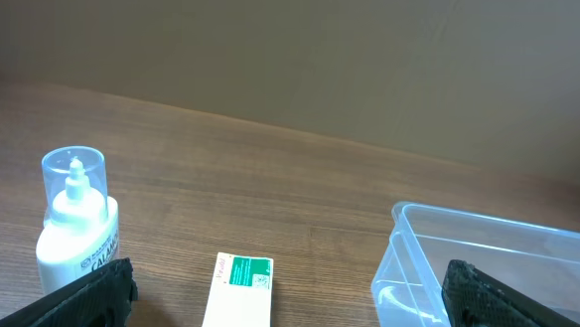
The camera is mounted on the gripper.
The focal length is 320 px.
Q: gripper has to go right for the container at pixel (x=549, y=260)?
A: Yes.
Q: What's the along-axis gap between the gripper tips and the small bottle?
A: Approximately 7.4 centimetres.
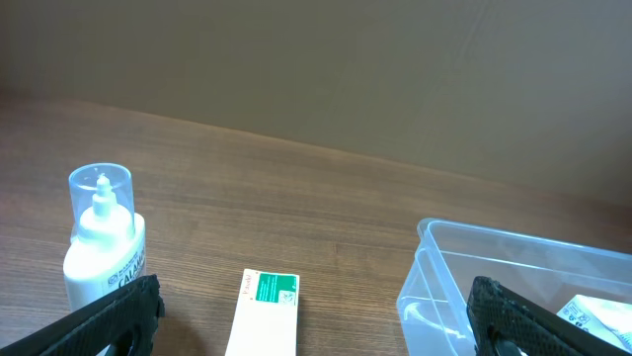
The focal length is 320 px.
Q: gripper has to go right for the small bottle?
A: No.
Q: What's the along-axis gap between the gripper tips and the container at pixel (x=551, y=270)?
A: Approximately 17.6 centimetres.
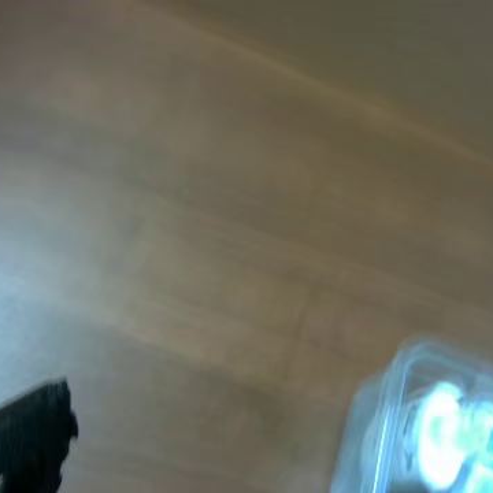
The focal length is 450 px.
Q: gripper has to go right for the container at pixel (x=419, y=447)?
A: Yes.
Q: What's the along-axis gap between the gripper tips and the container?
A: Approximately 14.1 centimetres.
